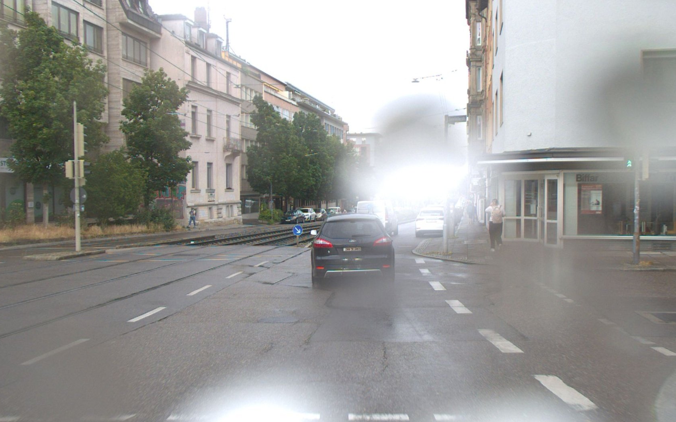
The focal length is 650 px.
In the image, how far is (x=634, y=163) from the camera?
667 inches

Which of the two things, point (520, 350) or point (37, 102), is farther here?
point (37, 102)

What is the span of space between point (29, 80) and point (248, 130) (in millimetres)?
41965

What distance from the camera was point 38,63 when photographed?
32347mm

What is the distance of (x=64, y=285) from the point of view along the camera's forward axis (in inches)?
551

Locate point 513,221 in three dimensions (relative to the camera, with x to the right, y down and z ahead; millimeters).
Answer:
(6098, 347, 22437)

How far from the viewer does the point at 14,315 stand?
1020 centimetres

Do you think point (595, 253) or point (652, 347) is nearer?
point (652, 347)

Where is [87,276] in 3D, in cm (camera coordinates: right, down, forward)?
(-587, 147, 1530)

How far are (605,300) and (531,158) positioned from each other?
27.8 feet

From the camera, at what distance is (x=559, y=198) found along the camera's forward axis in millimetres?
19587

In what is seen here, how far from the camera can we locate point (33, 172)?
107 feet

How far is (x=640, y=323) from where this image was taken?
358 inches

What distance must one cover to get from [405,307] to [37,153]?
94.0 ft

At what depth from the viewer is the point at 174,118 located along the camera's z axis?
42.7 m

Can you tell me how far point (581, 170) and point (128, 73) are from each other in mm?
36956

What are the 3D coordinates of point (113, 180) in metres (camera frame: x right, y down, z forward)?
(-12.86, -1.67, 37.52)

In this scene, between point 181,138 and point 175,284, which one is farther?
point 181,138

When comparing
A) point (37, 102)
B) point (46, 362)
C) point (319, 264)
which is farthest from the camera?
point (37, 102)

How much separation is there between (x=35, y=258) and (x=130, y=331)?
13232 millimetres

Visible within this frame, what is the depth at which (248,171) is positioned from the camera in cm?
7156

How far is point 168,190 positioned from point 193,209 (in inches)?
104

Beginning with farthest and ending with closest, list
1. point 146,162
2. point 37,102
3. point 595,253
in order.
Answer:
point 146,162, point 37,102, point 595,253
